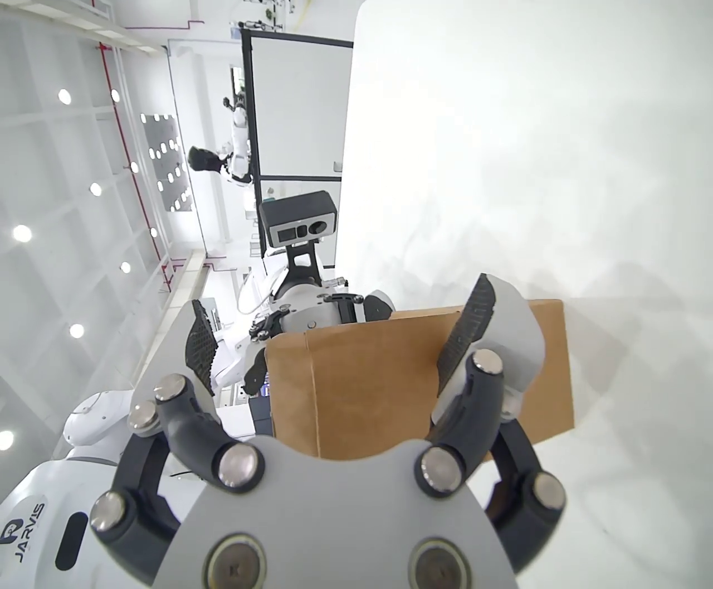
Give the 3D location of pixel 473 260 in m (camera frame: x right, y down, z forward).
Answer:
(0.116, -0.021, 0.235)

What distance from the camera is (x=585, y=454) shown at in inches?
5.68

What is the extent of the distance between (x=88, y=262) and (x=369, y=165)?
5799 mm

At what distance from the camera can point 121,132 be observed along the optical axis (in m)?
5.336

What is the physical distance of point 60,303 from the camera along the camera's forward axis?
3776 mm

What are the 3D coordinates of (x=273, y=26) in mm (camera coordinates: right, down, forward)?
(-1109, -4077, 3986)

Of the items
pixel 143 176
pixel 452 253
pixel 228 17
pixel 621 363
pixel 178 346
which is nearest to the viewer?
pixel 178 346

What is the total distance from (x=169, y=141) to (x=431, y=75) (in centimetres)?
726.1

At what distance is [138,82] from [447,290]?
7704 millimetres

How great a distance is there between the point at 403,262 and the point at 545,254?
0.211 m

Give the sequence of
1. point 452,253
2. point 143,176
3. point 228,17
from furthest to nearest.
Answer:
point 143,176 → point 228,17 → point 452,253

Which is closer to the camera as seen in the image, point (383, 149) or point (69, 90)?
point (383, 149)

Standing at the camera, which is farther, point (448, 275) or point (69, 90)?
point (69, 90)

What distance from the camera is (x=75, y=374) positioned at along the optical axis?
12.580ft

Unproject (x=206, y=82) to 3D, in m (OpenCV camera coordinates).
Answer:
(-2.789, -4.102, 5.218)

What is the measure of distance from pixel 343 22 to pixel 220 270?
222.90 inches

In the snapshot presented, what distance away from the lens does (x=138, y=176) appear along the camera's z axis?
571.0cm

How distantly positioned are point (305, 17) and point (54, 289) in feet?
17.049

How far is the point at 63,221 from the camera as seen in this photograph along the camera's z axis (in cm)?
392.8

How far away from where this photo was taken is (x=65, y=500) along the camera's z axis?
32.2 centimetres

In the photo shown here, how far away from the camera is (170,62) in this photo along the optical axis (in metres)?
4.980

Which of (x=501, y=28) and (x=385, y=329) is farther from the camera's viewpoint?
(x=501, y=28)

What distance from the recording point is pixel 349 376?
126mm
